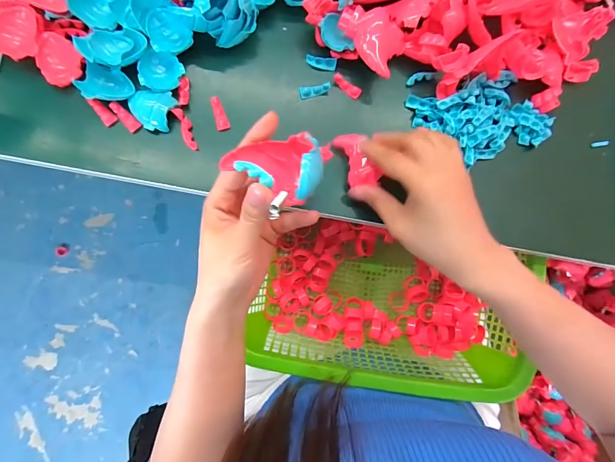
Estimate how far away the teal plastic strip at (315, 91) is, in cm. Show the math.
Edge pixels: (299, 93), (331, 87)
Actual size ≈ 3.1 cm
Size in pixels = √((331 - 299)² + (93 - 87)²) = 33 px
Focal length ≈ 330 px
Depth = focal length × actual size / size in pixels = 330 × 3.1 / 33 = 31.0 cm
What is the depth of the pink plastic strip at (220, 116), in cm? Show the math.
Edge pixels: (215, 96), (224, 131)
Actual size ≈ 3.4 cm
Size in pixels = √((224 - 215)² + (131 - 96)²) = 36 px
Depth = focal length × actual size / size in pixels = 330 × 3.4 / 36 = 31.2 cm
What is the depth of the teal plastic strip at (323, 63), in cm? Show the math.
Edge pixels: (305, 60), (336, 65)
Actual size ≈ 3.1 cm
Size in pixels = √((336 - 305)² + (65 - 60)²) = 31 px
Depth = focal length × actual size / size in pixels = 330 × 3.1 / 31 = 33.0 cm
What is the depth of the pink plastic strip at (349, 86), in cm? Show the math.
Edge pixels: (333, 77), (359, 96)
Actual size ≈ 3.2 cm
Size in pixels = √((359 - 333)² + (96 - 77)²) = 32 px
Depth = focal length × actual size / size in pixels = 330 × 3.2 / 32 = 33.0 cm
